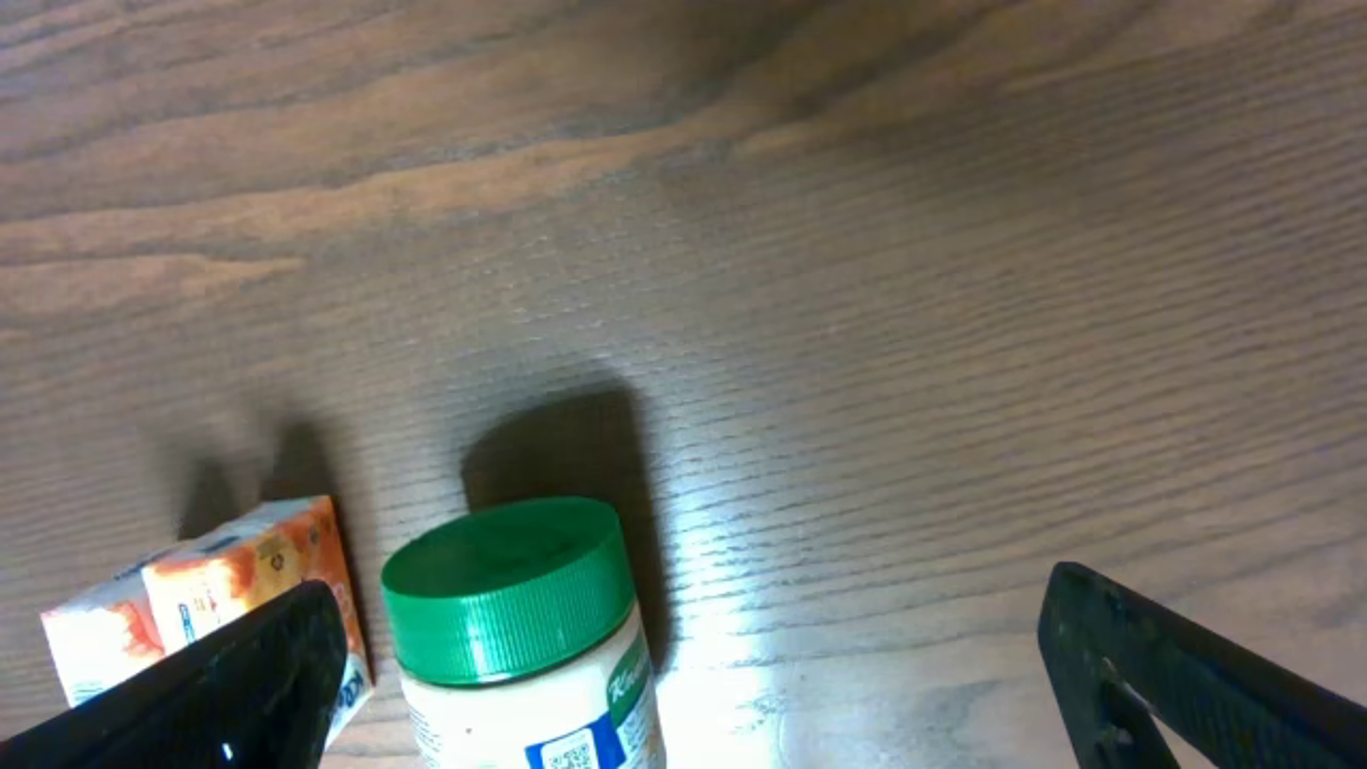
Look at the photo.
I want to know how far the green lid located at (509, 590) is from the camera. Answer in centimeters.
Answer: 16.2 centimeters.
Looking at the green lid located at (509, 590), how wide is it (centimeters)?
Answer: 5.9 centimeters.
